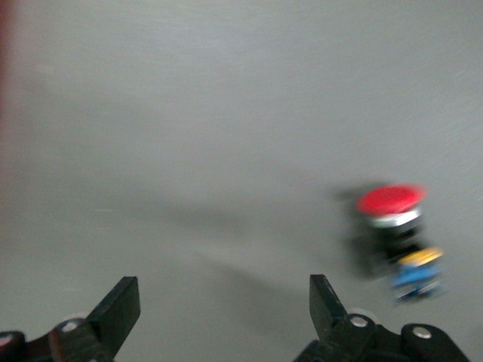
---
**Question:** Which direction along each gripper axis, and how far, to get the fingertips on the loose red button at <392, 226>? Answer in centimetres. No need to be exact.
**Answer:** 11 cm right / 3 cm up / 3 cm forward

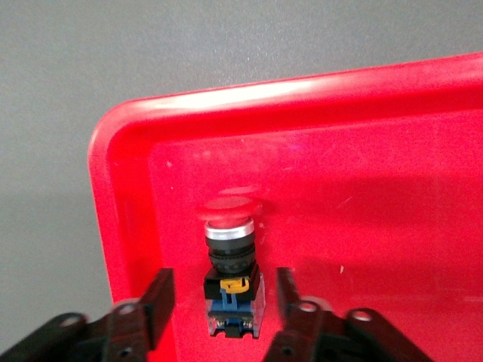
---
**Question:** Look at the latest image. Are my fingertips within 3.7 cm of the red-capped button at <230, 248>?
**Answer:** Yes

